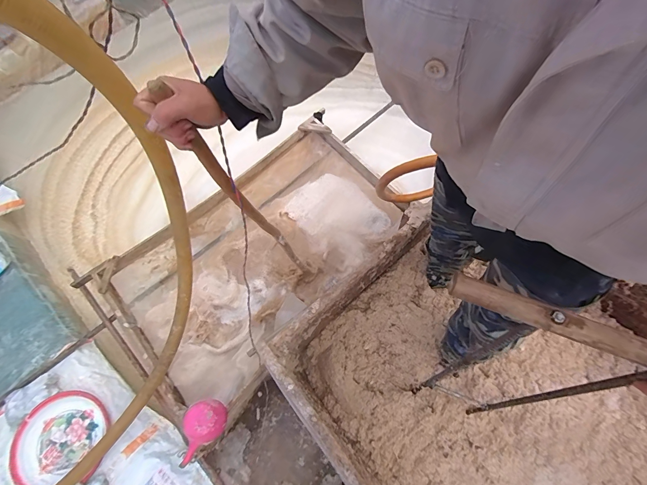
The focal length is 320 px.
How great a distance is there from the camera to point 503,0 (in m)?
0.172

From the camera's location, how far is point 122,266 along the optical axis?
5.269ft

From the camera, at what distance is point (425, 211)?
1.038m

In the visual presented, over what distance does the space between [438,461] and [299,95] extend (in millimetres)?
1029

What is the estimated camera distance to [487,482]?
90.2 centimetres

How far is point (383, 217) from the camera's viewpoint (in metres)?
1.763

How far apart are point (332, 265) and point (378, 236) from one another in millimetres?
302

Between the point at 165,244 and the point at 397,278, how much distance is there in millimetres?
1232

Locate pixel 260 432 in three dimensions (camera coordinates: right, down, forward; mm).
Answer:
(-256, 768, 1290)

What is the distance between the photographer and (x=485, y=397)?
3.234 ft

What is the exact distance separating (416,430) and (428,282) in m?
0.478

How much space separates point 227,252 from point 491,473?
141.2 centimetres

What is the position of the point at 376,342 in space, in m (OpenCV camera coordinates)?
(0.182, 0.345, 1.097)

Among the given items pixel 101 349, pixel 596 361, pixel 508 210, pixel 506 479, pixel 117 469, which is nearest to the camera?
pixel 508 210

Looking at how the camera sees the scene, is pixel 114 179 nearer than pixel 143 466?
No

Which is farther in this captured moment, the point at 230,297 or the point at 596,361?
the point at 230,297

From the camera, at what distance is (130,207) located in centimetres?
207.2

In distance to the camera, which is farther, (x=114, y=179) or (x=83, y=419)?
(x=114, y=179)

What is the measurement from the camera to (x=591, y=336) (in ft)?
1.253

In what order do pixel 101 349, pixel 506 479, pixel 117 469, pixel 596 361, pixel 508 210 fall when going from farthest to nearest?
pixel 101 349, pixel 117 469, pixel 596 361, pixel 506 479, pixel 508 210

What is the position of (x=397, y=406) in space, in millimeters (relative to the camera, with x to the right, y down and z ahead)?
(231, 515, 1003)

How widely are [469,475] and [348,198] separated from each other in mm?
1322

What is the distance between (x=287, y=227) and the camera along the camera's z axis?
1768 millimetres
